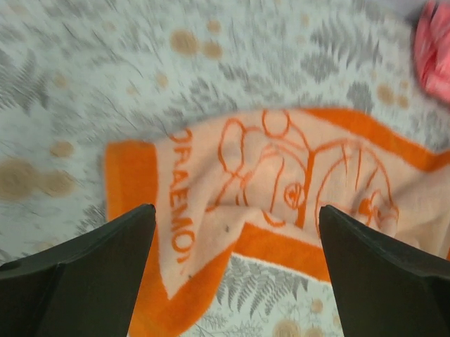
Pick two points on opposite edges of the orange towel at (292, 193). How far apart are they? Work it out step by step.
Physical span ≈ 23.3 cm
Edges: (274, 111), (312, 276)
Span in the image = sqrt((312 - 274)^2 + (276 - 111)^2) = 169 px
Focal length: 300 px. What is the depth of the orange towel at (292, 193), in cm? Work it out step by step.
Distance = focal length * physical span / span in the image = 300 * 23.3 / 169 = 41.4 cm
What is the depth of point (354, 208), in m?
0.46
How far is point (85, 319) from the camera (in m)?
0.08
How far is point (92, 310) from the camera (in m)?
0.09
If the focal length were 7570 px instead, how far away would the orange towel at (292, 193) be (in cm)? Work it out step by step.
Distance = focal length * physical span / span in the image = 7570 * 23.3 / 169 = 1043.7 cm
